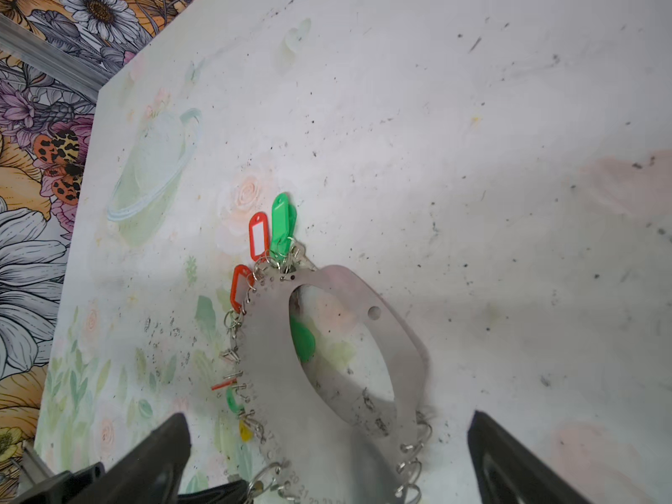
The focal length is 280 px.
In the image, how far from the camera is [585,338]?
0.139 metres

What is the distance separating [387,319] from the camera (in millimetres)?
189

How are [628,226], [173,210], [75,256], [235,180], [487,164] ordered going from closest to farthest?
[628,226], [487,164], [235,180], [173,210], [75,256]

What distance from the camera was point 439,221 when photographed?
186 millimetres

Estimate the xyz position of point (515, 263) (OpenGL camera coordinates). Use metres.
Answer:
(0.099, -0.006, -0.160)

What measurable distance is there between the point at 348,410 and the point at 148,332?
0.294 meters

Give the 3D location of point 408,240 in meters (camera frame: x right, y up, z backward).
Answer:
(0.049, 0.006, -0.194)

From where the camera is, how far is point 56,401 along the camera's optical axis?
0.473 metres

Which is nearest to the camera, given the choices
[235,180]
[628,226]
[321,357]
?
[628,226]

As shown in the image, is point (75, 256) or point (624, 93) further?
point (75, 256)

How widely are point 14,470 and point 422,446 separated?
0.794 metres

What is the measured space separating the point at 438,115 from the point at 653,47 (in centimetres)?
9.9

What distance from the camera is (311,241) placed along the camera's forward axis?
9.36 inches

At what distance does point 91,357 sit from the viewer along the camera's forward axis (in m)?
0.426

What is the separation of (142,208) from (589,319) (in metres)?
0.508

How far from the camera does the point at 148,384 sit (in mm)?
329

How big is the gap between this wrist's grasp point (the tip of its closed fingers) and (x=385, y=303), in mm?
111

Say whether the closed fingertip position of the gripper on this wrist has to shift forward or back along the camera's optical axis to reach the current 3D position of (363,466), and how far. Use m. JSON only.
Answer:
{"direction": "forward", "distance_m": 0.074}

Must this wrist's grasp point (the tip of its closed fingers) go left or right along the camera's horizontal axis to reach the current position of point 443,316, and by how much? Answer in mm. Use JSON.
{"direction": "right", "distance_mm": 69}

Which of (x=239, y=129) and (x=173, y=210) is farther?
(x=173, y=210)

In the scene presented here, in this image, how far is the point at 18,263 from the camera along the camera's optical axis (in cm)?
53.7

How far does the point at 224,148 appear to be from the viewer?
0.330 meters

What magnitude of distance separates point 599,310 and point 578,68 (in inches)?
4.82

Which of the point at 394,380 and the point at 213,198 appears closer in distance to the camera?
the point at 394,380

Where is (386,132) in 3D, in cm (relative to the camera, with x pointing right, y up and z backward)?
(3.8, 8.4, -21.9)

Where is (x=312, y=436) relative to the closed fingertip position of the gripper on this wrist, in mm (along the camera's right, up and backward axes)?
(-12, -60, -91)

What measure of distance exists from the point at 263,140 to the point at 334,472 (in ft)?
0.908
